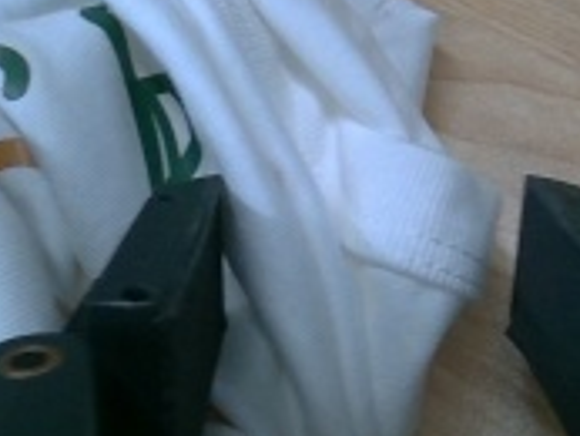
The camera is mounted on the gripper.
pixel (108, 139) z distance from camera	9.7 cm.
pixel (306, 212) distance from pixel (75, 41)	3.8 cm.
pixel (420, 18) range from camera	14.3 cm.
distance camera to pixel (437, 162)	9.4 cm.
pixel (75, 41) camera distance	9.6 cm.
